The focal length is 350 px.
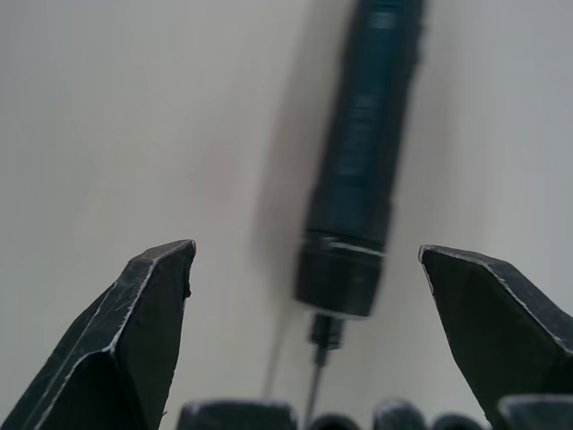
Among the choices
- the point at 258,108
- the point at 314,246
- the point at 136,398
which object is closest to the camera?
the point at 136,398

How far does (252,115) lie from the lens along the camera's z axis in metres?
0.165

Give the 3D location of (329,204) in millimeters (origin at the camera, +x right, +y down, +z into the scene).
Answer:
(15, -2, 131)

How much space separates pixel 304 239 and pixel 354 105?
5.6 centimetres

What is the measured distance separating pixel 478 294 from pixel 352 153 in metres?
0.072

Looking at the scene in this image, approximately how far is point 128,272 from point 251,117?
10.9 centimetres

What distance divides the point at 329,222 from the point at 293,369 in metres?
0.064

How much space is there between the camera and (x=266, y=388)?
0.143m

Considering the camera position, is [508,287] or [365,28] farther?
[365,28]

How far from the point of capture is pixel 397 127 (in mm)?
138

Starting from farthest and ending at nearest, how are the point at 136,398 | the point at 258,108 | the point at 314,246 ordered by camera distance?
the point at 258,108 > the point at 314,246 > the point at 136,398

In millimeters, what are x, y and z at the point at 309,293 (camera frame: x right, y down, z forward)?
(7, 30, 129)

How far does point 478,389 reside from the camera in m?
0.076

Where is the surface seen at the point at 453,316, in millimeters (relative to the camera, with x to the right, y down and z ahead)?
(40, 26, 86)

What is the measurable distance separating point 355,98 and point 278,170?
0.047 metres

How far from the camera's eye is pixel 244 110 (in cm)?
16.5

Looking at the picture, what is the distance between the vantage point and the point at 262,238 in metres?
0.156

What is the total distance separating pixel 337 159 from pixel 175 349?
0.285 feet

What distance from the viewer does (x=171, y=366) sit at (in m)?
0.078

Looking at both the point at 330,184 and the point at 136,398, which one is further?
the point at 330,184

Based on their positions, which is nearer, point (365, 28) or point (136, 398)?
point (136, 398)

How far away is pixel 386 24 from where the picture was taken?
14.3 cm

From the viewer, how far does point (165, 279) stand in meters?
0.078
